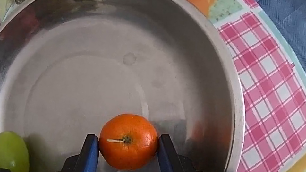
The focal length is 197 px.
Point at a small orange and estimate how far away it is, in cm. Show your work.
Location: (129, 146)
Edge pixels: (99, 142), (157, 142)
Span in the image = 157 − 99 = 58 px
Real span ≈ 3.5 cm
Distance from the camera = focal length × real span / span in the image = 197 × 3.5 / 58 = 11.9 cm
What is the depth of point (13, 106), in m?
0.171
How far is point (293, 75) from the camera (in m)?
0.122
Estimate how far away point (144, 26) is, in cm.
15.2
